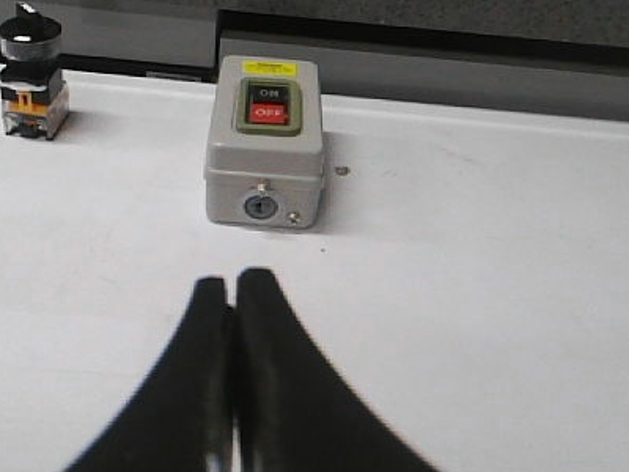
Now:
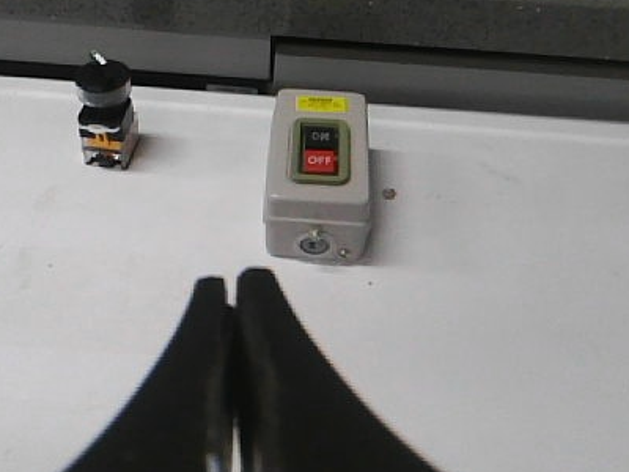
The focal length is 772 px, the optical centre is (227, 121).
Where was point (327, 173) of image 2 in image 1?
[277, 124]
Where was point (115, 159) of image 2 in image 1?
[39, 129]
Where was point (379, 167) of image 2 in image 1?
[331, 145]
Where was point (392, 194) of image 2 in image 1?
[345, 171]
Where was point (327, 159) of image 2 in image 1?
[277, 112]
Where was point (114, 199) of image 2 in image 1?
[35, 167]
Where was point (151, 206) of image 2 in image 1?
[77, 175]
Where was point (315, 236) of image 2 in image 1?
[262, 192]
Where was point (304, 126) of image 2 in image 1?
[252, 85]
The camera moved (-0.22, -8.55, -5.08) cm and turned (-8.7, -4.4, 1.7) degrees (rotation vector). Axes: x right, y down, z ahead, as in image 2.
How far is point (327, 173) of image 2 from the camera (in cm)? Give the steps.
Same point in image 1: (277, 124)
Lens distortion: small
With the camera's turn undone = (277, 124) rotated by (8.7, 4.4, -1.7) degrees = (336, 3)
Shift in y = 3 - 173 = -170 px
Pixels from centre = 3 - 121 = -118 px
Depth = (focal length * move down - pixels from centre * move ahead) / shift = (772 * (-8.55) - (-118) * (-5.08)) / (-170) = (-6600.6 - 599.44) / (-170) = -7200.04 / (-170) = 42.4 cm
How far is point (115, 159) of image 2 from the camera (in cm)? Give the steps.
Same point in image 1: (39, 129)
Lens distortion: small
With the camera's turn undone = (39, 129) rotated by (8.7, 4.4, -1.7) degrees = (98, 16)
Shift in y = 16 - 159 = -143 px
Pixels from centre = 16 - 121 = -105 px
Depth = (focal length * move down - pixels from centre * move ahead) / shift = (772 * (-8.55) - (-105) * (-5.08)) / (-143) = (-6600.6 - 533.4) / (-143) = -7134 / (-143) = 49.9 cm
